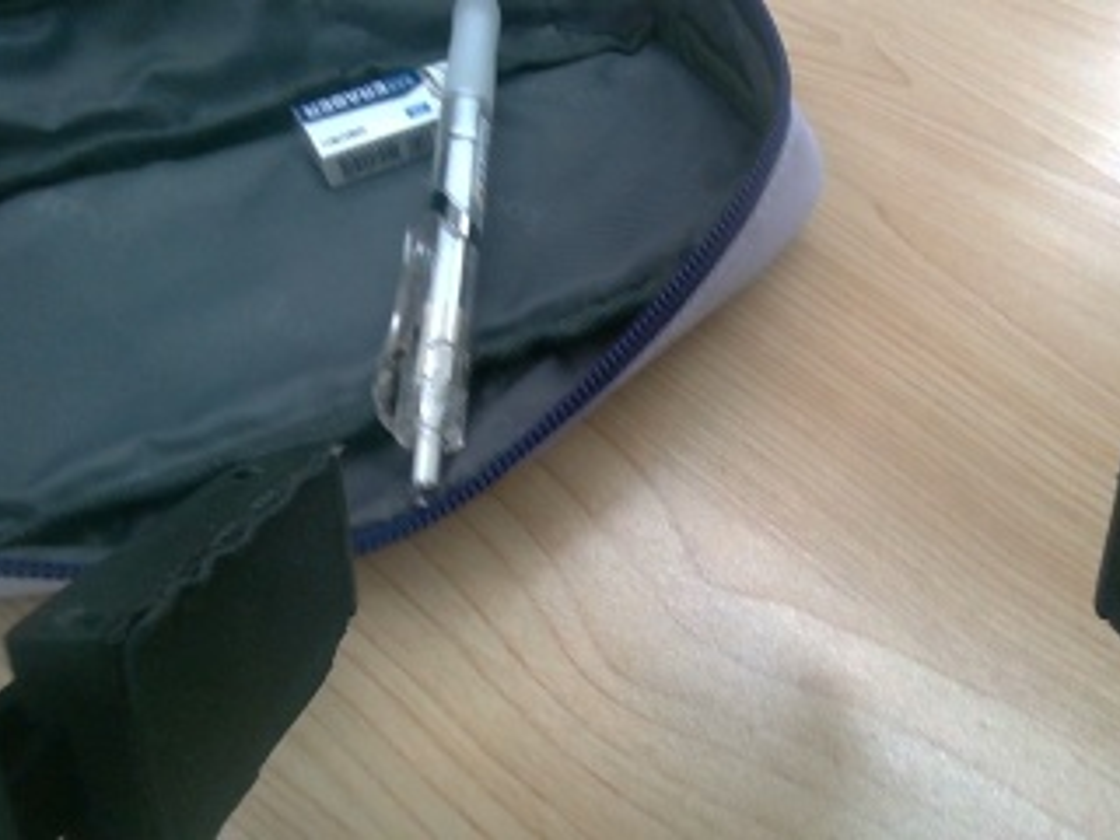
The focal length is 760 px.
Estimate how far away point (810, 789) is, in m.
0.137
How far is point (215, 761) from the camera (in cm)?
6.0
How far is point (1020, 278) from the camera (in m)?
0.193
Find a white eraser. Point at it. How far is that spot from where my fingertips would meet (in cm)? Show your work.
Where the fingertips would meet: pixel (716, 463), depth ≈ 11.2 cm
White eraser: pixel (369, 138), depth ≈ 17.6 cm
Ahead = object depth − fingertip depth = 17.6 − 11.2 = 6.4 cm
Right of the fingertips ≈ -7.6 cm
Down from the fingertips ≈ -7.2 cm
Total distance = √(ahead² + right² + down²) = √(6.4² + (-7.6)² + (-7.2)²) = 12.3 cm
